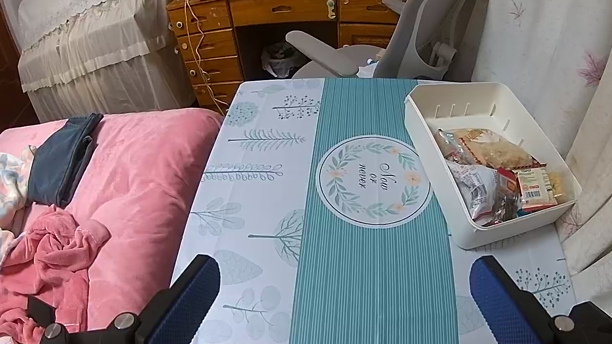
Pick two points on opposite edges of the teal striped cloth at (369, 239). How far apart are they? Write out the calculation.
Real size ≈ 22.9 cm
Endpoints: (302, 239), (447, 239)
Size in pixels = 447 − 302 = 145 px
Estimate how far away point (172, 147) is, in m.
0.755
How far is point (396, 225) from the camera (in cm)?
47.0
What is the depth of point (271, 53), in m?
1.671
